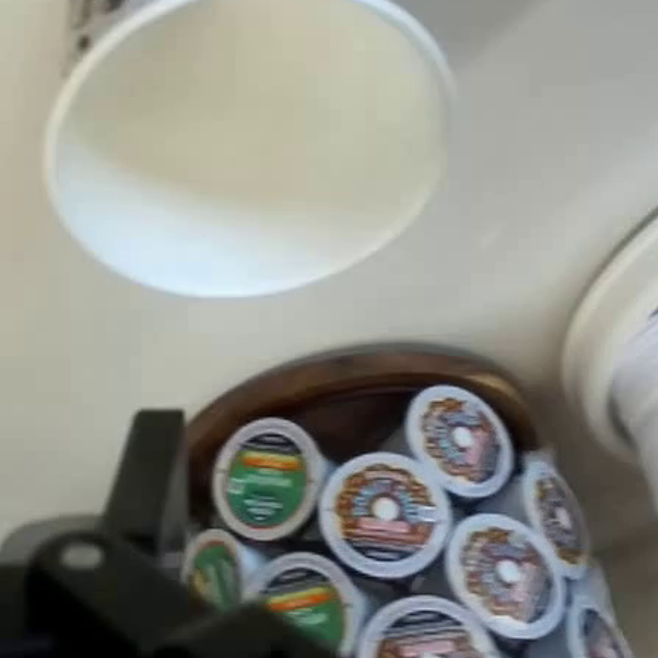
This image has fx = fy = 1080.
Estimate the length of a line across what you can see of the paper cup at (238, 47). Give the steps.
True size: about 7.8 cm
Edge pixels: (68, 26), (447, 74)
Apparent size = sqrt((447 - 68)^2 + (74 - 26)^2) = 382 px
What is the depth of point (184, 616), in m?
0.098
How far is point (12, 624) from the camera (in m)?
0.112
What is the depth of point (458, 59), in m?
0.363
